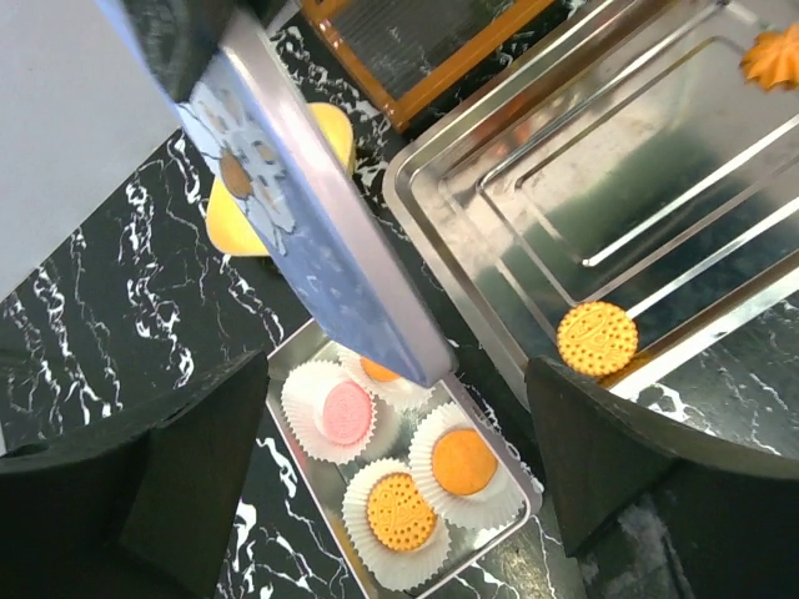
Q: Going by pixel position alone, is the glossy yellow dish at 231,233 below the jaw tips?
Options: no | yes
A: no
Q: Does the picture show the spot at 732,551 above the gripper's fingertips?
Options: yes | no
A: no
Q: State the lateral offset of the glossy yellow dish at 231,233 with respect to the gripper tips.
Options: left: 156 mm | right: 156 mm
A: left: 156 mm
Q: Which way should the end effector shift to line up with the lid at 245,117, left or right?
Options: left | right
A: left
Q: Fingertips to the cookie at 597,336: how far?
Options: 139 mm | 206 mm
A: 206 mm
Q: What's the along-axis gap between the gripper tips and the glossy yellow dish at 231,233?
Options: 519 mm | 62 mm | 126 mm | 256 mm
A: 256 mm
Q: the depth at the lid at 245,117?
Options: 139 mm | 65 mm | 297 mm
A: 139 mm
